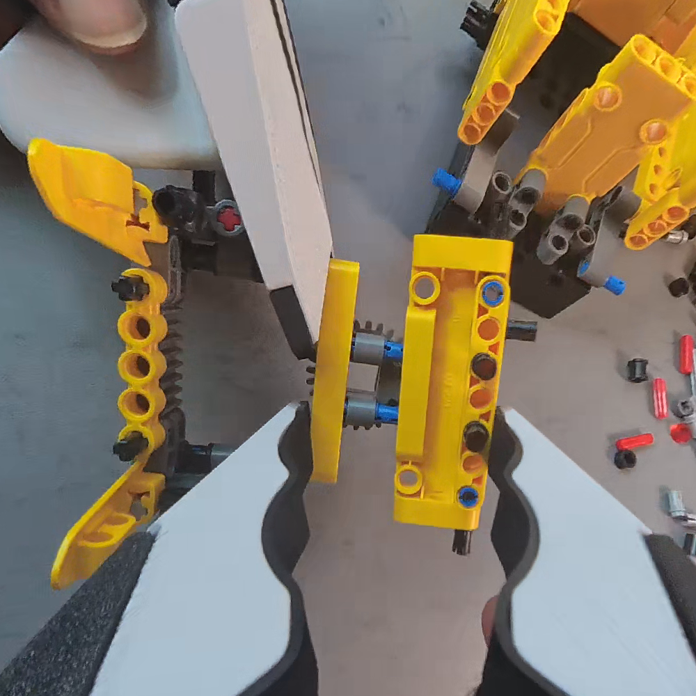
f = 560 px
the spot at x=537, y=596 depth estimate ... 7.2 centimetres
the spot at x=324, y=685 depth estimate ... 14.8 centimetres
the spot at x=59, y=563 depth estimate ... 11.5 centimetres
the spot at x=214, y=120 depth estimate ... 11.9 centimetres
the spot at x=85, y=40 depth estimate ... 12.1 centimetres
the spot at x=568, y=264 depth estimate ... 19.1 centimetres
